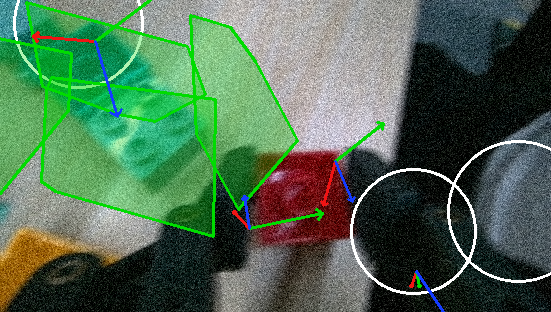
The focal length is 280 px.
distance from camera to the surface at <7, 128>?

11.5 cm

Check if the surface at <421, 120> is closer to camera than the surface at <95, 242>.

No

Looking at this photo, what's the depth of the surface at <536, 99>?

19.8 cm

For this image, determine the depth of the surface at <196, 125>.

10.6 cm

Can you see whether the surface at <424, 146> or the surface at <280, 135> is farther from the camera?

The surface at <424, 146>

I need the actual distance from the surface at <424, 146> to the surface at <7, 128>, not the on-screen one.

24.2 cm

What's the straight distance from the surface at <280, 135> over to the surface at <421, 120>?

14.2 cm

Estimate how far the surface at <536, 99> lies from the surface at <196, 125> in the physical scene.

23.5 cm

